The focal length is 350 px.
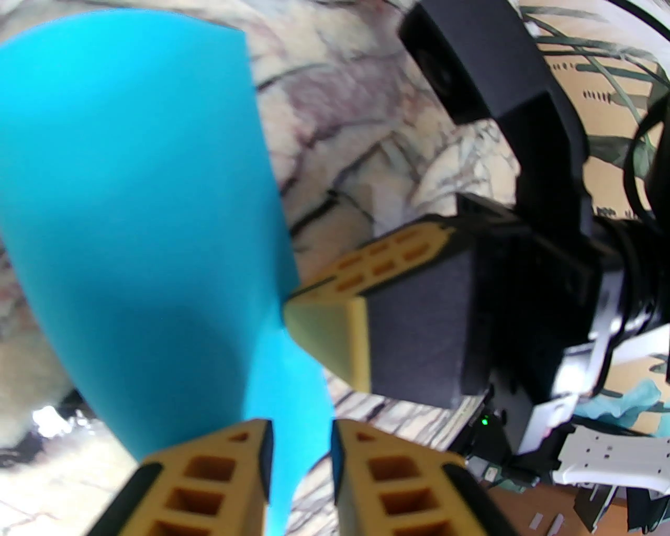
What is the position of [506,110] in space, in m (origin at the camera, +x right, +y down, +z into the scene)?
(0.057, -0.041, 0.078)

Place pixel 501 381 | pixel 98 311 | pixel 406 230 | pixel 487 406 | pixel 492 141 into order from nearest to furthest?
pixel 98 311
pixel 501 381
pixel 406 230
pixel 492 141
pixel 487 406

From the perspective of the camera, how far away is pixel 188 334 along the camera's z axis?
0.097 m

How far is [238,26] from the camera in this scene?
0.096 meters

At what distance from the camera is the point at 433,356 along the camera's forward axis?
0.326 feet

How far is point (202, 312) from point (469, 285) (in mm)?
78

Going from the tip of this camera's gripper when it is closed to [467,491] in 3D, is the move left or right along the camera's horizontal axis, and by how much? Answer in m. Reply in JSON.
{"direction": "right", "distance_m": 0.037}

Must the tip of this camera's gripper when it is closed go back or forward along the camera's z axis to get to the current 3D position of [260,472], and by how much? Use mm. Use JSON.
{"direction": "back", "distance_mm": 22}

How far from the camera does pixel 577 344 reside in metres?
0.066

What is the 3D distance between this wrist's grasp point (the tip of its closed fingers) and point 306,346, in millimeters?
34

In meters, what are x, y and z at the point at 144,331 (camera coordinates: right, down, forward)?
(-0.043, 0.020, 0.087)

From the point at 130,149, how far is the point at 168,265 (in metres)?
0.033

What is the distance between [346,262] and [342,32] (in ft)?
0.323

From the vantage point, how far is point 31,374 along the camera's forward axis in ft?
0.236

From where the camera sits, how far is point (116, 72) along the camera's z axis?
0.068 m

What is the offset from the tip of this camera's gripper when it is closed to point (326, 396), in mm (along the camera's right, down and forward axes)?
(16, 20, 66)

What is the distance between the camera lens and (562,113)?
0.074 metres

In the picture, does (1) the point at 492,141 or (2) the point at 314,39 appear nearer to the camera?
(2) the point at 314,39

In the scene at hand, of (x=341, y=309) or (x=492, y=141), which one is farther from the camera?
(x=492, y=141)

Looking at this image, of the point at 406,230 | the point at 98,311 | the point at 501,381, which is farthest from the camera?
the point at 406,230

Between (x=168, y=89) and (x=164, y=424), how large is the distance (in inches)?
3.85

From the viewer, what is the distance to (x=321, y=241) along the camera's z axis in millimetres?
138

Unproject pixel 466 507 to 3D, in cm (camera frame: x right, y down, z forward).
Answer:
(3.0, 4.5, 4.4)

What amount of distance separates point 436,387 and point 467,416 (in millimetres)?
323

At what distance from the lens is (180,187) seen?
0.295ft

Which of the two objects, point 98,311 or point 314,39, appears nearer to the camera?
point 98,311

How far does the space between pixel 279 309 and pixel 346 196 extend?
54mm
